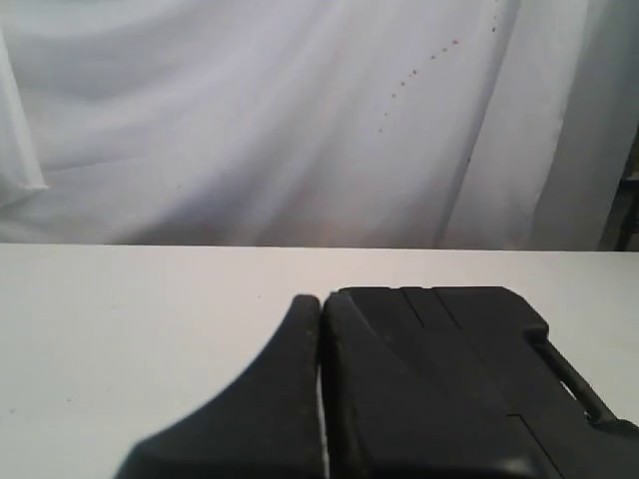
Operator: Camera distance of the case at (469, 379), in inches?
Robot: 16.2 in
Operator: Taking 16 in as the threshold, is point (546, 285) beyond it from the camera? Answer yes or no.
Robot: Yes
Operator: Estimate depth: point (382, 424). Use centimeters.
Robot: 6.3 cm
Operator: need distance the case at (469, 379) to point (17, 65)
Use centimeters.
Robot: 68.4 cm
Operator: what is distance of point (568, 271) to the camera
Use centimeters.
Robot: 71.3 cm
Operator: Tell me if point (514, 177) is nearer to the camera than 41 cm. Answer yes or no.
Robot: No
